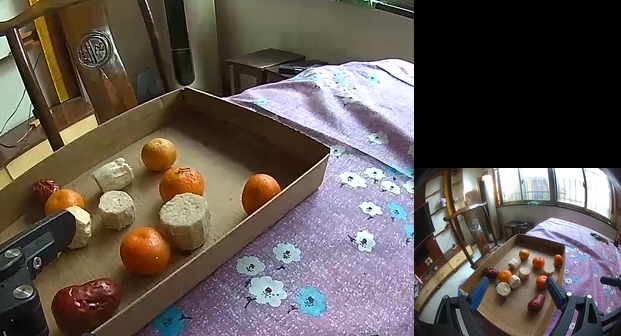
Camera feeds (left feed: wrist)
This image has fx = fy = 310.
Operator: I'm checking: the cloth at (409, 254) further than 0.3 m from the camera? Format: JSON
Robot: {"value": false}
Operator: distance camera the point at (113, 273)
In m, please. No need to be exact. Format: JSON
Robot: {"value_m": 0.20}
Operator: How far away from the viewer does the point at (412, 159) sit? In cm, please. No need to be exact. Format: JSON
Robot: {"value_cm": 28}
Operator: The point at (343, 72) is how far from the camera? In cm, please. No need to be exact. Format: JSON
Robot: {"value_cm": 49}
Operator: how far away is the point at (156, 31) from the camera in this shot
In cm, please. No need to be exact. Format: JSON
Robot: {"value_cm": 81}
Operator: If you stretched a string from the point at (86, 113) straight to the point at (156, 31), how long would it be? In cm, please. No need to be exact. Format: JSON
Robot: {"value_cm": 96}
